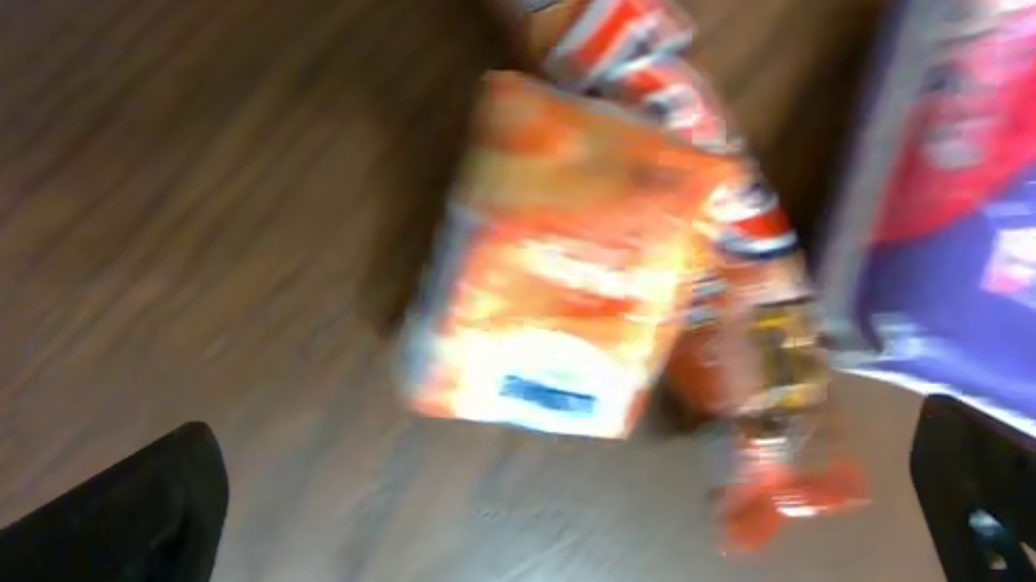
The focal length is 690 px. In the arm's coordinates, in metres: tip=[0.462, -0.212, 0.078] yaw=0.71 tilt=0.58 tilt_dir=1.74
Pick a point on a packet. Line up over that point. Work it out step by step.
Packet: pixel (545, 317)
Where the gripper would land: (463, 391)
Error right in the image ~ 0.016 m
Error up in the image ~ 0.017 m
Image right, in the arm's axes = (cos(yaw), sin(yaw)) = (cos(0.71), sin(0.71)) = (0.758, 0.652)
Image up, in the arm's axes = (-sin(yaw), cos(yaw)) = (-0.652, 0.758)
Move = error right * image right + error up * image up = 0.016 * (0.758, 0.652) + 0.017 * (-0.652, 0.758) = (0.001, 0.023) m
Target = tip + move = (0.462, -0.212) + (0.001, 0.023) = (0.463, -0.189) m
Length of the move = sqrt(0.001**2 + 0.023**2) = 0.023 m
Lined up already (within 0.02 m)? 0.023 >= 0.02, so no
